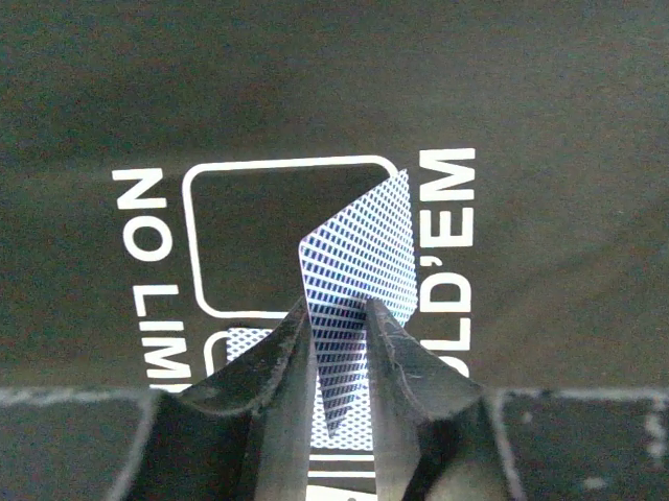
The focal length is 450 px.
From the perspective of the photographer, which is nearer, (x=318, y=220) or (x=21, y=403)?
(x=21, y=403)

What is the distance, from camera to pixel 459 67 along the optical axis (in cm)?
17.7

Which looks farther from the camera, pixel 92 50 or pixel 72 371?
pixel 72 371

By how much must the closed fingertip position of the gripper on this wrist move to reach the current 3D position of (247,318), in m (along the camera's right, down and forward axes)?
(-0.042, 0.014, 0.063)

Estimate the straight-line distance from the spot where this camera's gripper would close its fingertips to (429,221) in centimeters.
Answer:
6.6

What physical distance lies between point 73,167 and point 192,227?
5.9 cm

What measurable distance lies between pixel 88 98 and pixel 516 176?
0.18 meters

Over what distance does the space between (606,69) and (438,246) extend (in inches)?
3.74

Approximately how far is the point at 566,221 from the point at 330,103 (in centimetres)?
11.0

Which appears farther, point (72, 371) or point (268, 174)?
point (72, 371)

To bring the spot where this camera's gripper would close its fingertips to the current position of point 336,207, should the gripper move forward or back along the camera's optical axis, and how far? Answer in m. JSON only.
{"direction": "forward", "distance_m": 0.046}

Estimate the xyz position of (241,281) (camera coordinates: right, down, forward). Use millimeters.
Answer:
(-42, 14, 208)

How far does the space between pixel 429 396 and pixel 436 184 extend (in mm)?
130

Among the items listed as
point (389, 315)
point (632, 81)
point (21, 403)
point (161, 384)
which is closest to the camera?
point (21, 403)

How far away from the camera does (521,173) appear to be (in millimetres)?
184

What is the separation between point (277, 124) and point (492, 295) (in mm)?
120

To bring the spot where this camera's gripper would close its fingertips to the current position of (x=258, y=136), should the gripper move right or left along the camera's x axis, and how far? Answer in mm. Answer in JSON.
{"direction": "left", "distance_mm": 33}

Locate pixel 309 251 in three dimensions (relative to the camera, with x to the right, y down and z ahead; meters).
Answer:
(-0.007, 0.000, 0.122)

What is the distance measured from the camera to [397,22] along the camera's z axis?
17.5 cm

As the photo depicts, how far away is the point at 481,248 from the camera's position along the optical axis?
0.635 feet

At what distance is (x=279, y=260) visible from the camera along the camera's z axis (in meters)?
0.20

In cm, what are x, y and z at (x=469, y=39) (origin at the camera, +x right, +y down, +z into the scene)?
(5.3, -8.3, 17.4)

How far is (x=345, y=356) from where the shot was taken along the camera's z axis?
145mm

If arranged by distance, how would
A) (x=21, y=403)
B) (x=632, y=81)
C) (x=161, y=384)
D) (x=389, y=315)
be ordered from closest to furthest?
1. (x=21, y=403)
2. (x=389, y=315)
3. (x=632, y=81)
4. (x=161, y=384)

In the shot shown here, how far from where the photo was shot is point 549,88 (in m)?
0.17

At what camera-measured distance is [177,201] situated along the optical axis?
202 mm

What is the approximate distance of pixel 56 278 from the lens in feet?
0.71
